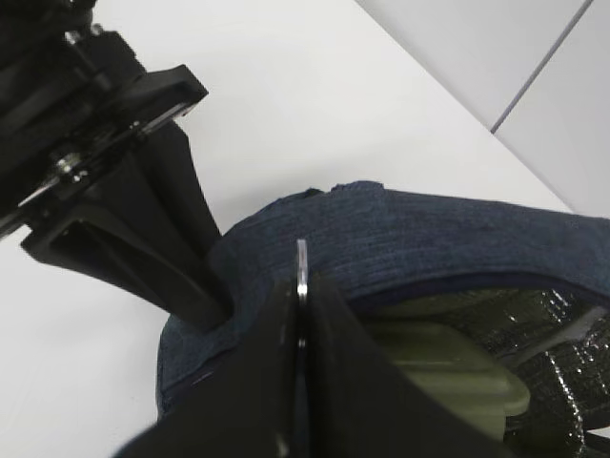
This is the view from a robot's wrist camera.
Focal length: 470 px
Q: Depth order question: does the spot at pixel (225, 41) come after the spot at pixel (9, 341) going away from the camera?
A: yep
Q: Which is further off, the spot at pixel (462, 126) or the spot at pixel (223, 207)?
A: The spot at pixel (462, 126) is deeper.
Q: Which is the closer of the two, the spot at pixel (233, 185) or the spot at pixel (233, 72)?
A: The spot at pixel (233, 185) is the nearer one.
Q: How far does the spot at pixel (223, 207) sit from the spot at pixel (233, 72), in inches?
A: The distance is about 7.4 in.
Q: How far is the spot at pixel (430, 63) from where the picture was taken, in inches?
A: Around 23.6 in.
